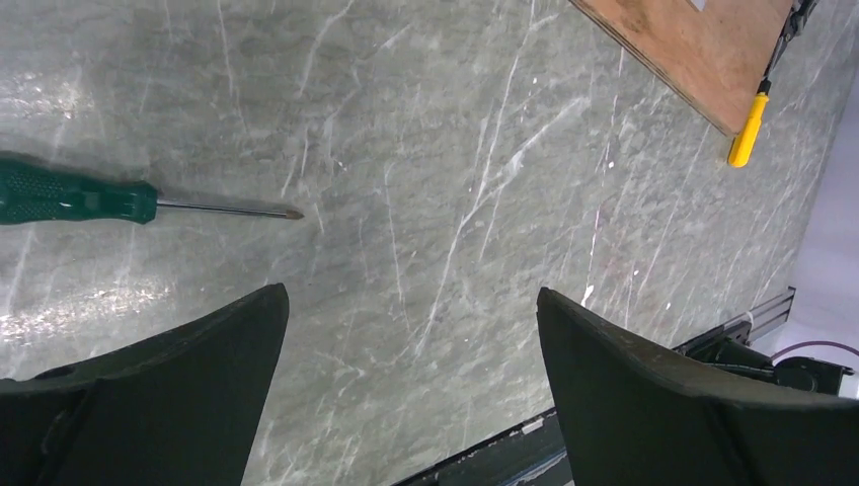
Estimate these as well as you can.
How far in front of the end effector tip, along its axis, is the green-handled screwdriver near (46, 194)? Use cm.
4.3 cm more.
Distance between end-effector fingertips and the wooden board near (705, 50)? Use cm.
The fingertips are 42.7 cm from the wooden board near (705, 50).
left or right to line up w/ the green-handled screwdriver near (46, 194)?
For the green-handled screwdriver near (46, 194), it's left.
